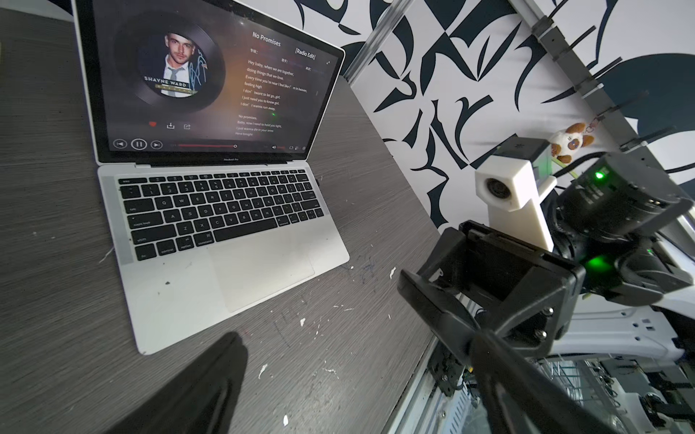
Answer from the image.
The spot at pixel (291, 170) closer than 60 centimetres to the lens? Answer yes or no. yes
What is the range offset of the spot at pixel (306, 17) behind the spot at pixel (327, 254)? 16.6 centimetres
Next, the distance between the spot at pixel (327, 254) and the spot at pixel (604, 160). 36.4 centimetres
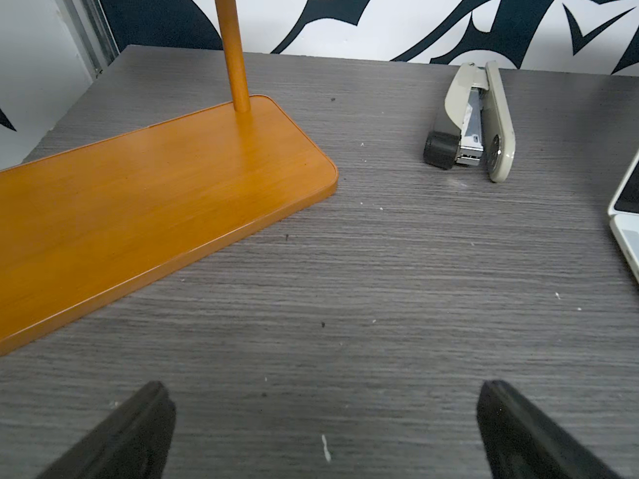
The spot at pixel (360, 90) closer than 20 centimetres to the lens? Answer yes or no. no
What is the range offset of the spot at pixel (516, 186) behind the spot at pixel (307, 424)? 10.0 centimetres
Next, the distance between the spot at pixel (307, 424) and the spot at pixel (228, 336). 5.7 centimetres
